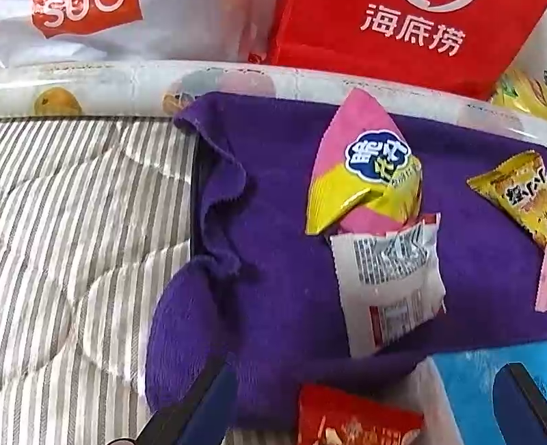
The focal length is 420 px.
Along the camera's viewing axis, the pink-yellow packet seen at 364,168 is 220 mm out.
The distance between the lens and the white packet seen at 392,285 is 209 mm.
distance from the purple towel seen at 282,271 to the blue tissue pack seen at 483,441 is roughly 146 mm
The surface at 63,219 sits 250 mm from the camera.
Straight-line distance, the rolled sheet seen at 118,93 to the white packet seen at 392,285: 237 mm.
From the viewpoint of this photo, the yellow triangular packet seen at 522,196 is 292 mm away.
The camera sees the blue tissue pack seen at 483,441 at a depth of 136 mm.
